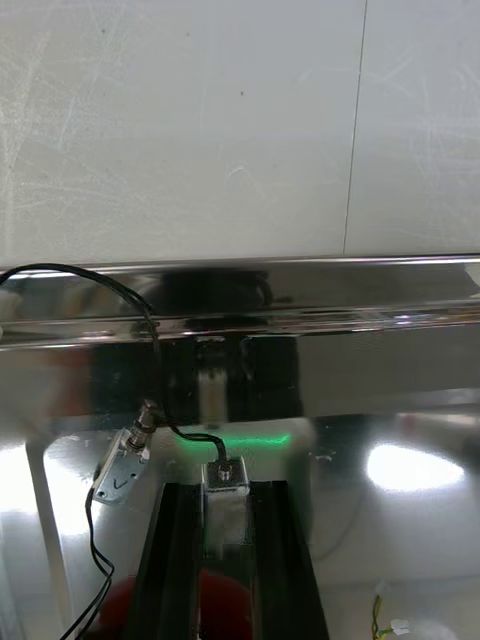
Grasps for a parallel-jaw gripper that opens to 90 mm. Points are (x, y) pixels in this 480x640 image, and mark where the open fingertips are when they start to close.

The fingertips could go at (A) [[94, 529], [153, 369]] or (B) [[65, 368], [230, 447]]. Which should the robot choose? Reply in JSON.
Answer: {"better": "A", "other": "misses"}

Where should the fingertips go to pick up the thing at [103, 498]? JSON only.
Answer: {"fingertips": [[78, 432], [170, 478]]}

